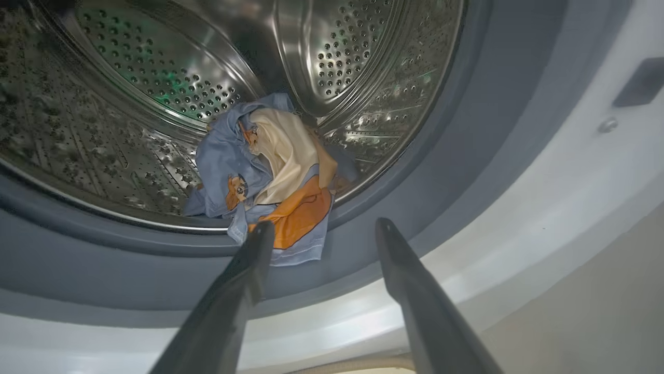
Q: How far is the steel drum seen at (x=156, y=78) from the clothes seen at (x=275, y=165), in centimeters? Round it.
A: The distance is about 28cm.
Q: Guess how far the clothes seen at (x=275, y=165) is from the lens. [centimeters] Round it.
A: It's about 27cm away.
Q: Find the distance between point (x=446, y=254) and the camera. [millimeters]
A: Its depth is about 171mm.
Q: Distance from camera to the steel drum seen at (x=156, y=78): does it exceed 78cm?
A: No
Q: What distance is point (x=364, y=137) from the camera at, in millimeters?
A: It's 441mm away.
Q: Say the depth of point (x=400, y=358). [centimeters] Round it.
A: About 30cm.
